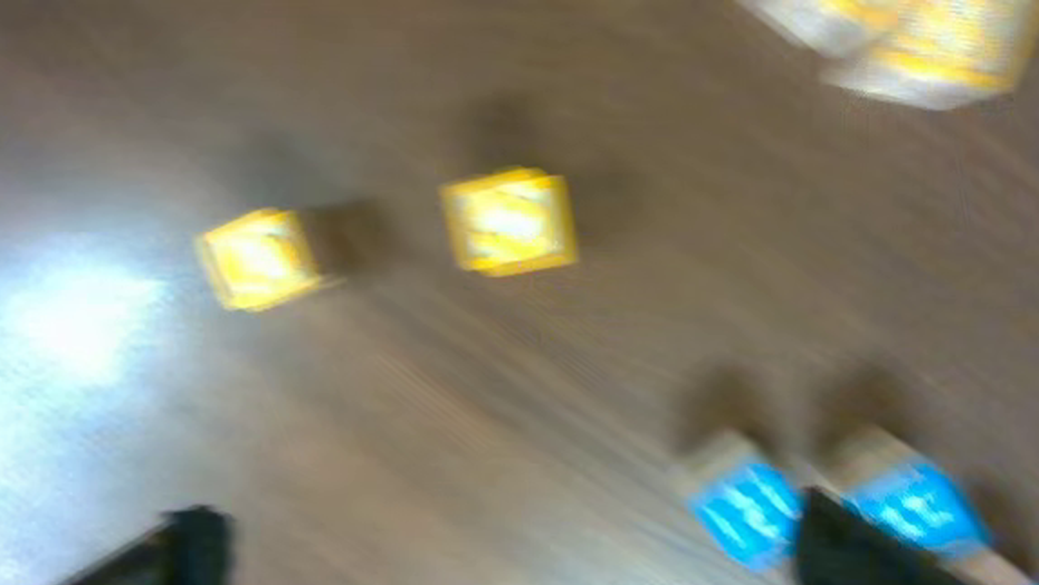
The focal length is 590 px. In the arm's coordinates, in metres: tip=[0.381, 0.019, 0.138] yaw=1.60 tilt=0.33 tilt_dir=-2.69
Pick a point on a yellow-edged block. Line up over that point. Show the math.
Yellow-edged block: pixel (505, 209)
Spot straight below the gripper: (540, 355)
Offset right in the picture: about -0.011 m
Offset up in the picture: about 0.056 m
Picture right, in the arm's axes = (cos(yaw), sin(yaw)) = (cos(1.60), sin(1.60)) = (-0.029, 1.000)
Picture up, in the arm's axes = (-sin(yaw), cos(yaw)) = (-1.000, -0.029)
Move = offset right * picture right + offset up * picture up = -0.011 * (-0.029, 1.000) + 0.056 * (-1.000, -0.029) = (-0.056, -0.013) m
Goal = tip + move = (0.381, 0.019) + (-0.056, -0.013) = (0.325, 0.006) m
Length of the move = sqrt((-0.056)^2 + (-0.013)^2) = 0.057 m
Already lined up (within 0.02 m)? 0.057 >= 0.02, so no
